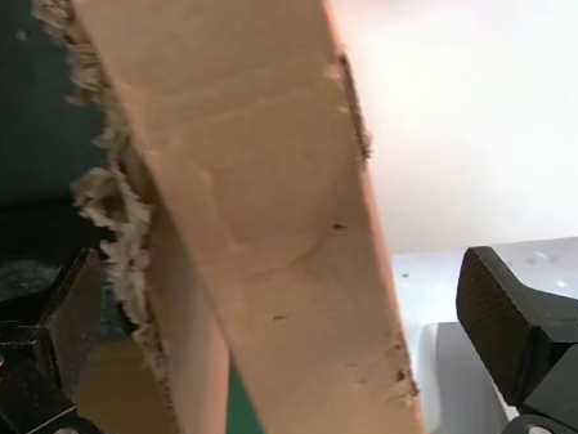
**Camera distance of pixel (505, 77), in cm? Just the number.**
39.5

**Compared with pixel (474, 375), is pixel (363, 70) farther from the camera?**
no

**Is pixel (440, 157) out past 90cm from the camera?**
no

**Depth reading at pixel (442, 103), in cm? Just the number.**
40.2

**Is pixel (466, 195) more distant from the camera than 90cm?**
no

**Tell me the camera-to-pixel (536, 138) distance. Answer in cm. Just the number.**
42.1

